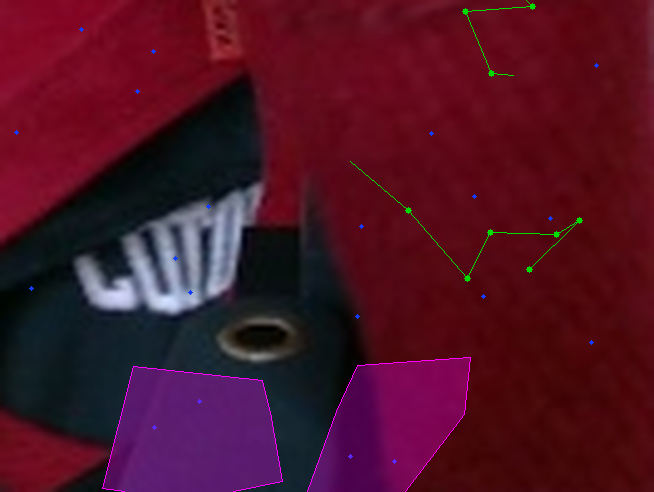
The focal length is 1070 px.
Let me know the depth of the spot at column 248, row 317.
Depth: 8.7 cm.
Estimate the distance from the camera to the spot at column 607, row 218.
About 6.0 cm from the camera.
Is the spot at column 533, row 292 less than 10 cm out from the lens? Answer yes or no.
yes
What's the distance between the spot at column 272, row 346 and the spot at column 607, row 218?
Estimated: 3.4 cm.
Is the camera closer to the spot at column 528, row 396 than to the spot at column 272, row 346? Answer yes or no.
yes
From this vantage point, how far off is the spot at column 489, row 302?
It's 6.3 cm away.
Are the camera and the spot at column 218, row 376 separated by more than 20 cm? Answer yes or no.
no
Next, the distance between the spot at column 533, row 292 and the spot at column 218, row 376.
Around 2.7 cm.
